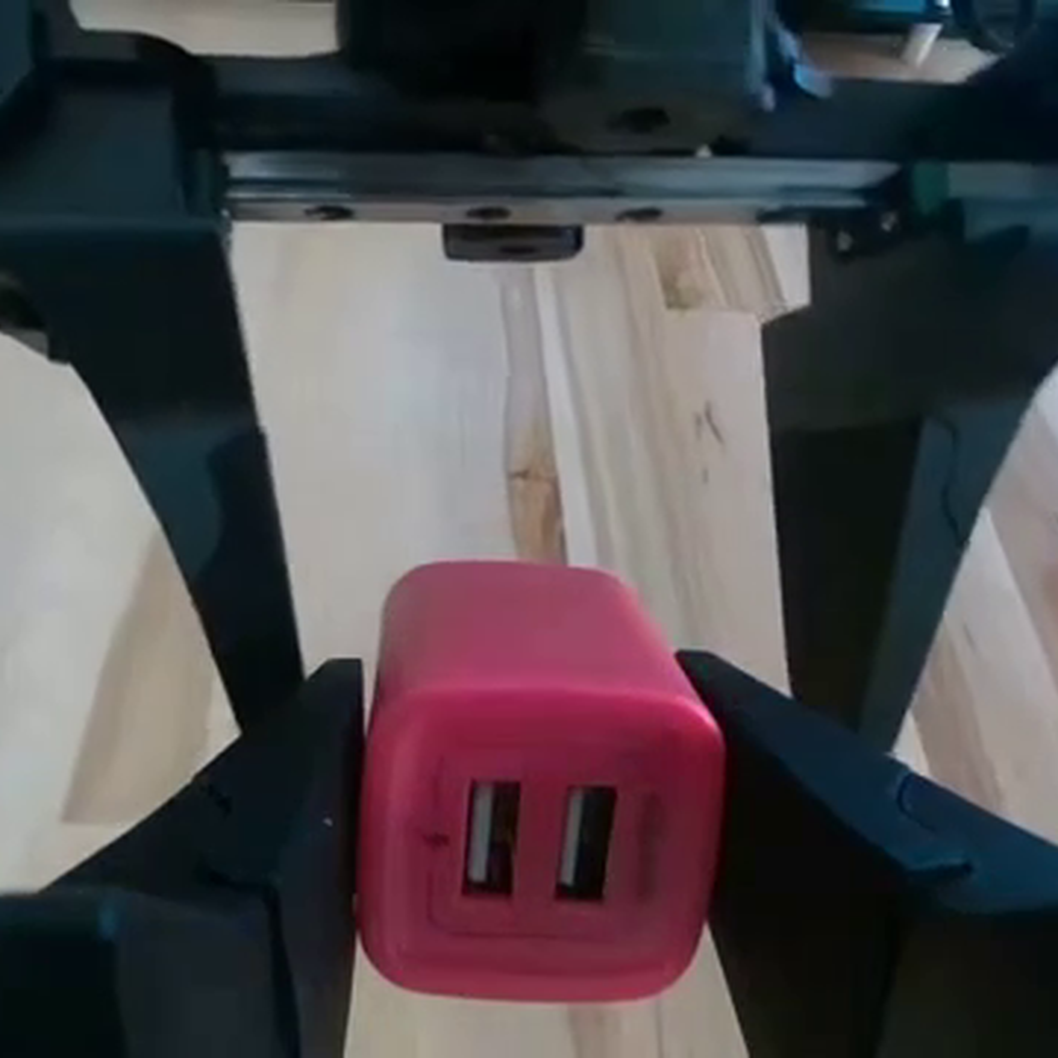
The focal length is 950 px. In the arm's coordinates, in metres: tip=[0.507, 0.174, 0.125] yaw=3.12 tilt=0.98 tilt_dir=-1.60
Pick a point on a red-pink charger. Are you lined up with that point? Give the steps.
Red-pink charger: pixel (536, 815)
Going straight down, the gripper lands at: (535, 687)
Error right in the image ≈ -0.003 m
Error up in the image ≈ -0.021 m
Image right, in the arm's axes = (cos(yaw), sin(yaw)) = (cos(3.12), sin(3.12)) = (-1.000, 0.022)
Image up, in the arm's axes = (-sin(yaw), cos(yaw)) = (-0.022, -1.000)
Move = error right × image right + error up × image up = -0.003 × (-1.000, 0.022) + (-0.021) × (-0.022, -1.000) = (0.003, 0.021) m
New position = tip + move = (0.507, 0.174) + (0.003, 0.021) = (0.510, 0.195) m
Distance to move = √(0.003² + 0.021²) = 0.021 m
Lined up (within 0.02 m)? 0.021 ≥ 0.02, so no
